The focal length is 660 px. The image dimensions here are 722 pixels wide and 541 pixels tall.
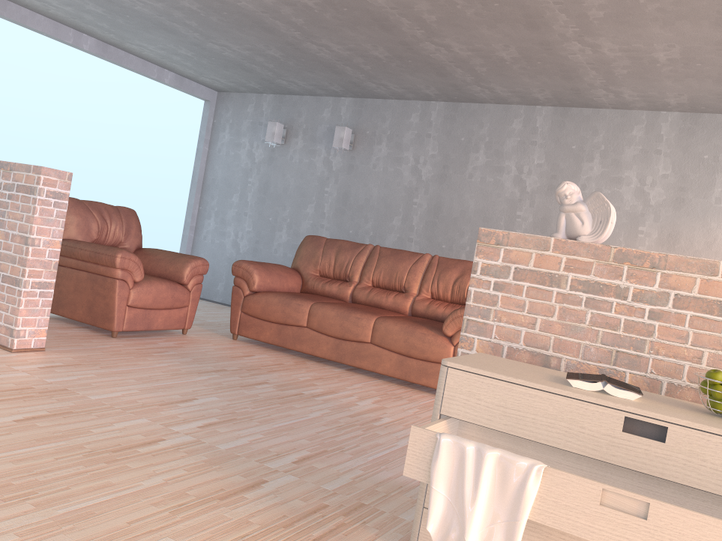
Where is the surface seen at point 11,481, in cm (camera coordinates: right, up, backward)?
(-109, -66, -208)

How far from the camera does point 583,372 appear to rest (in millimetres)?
2257

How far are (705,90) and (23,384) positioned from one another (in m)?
4.81

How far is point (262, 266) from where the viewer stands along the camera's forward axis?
5491 millimetres

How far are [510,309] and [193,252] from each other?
6127 millimetres

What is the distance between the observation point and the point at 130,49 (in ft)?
21.6

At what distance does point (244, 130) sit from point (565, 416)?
6.48 m

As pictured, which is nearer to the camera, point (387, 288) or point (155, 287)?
point (155, 287)

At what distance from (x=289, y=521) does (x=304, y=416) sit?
1.31 meters

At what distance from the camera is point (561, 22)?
404cm

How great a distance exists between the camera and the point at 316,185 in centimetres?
717

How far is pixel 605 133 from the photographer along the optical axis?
5774mm

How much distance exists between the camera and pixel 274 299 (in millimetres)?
5213

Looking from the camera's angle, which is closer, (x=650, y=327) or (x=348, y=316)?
(x=650, y=327)

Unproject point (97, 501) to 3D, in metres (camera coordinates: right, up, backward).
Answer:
(-0.81, -0.71, -2.04)

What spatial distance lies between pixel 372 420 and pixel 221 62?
168 inches

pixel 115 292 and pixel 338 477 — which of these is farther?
pixel 115 292

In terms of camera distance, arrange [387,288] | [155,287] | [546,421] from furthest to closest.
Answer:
[387,288], [155,287], [546,421]

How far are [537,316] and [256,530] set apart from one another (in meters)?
1.17

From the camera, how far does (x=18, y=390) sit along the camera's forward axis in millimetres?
3029

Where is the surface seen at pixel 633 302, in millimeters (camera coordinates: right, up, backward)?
(898, -105, -2194)

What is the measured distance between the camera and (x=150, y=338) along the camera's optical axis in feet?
15.9

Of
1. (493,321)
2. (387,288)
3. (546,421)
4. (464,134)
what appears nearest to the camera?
(546,421)
